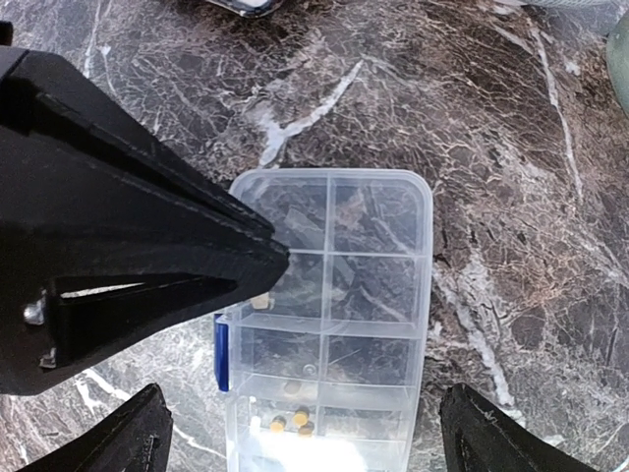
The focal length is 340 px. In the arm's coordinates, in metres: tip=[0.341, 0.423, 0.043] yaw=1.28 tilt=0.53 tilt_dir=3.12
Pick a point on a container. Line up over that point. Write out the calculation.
Container: at (324, 356)
Where the gripper would land: (318, 377)
Offset right in the picture ≈ 0.003 m
Offset up in the picture ≈ 0.008 m
Picture right, in the arm's axes = (cos(yaw), sin(yaw)) = (cos(1.28), sin(1.28)) = (0.287, 0.958)
Picture up, in the arm's axes = (-sin(yaw), cos(yaw)) = (-0.958, 0.287)
Move = offset right * picture right + offset up * picture up = 0.003 * (0.287, 0.958) + 0.008 * (-0.958, 0.287) = (-0.007, 0.005) m
Target = tip + move = (0.341, 0.423) + (-0.007, 0.005) = (0.334, 0.428) m
Distance to move = sqrt((-0.007)^2 + 0.005^2) = 0.009 m
Lined up to begin with (within 0.02 m)? 0.009 < 0.02, so yes
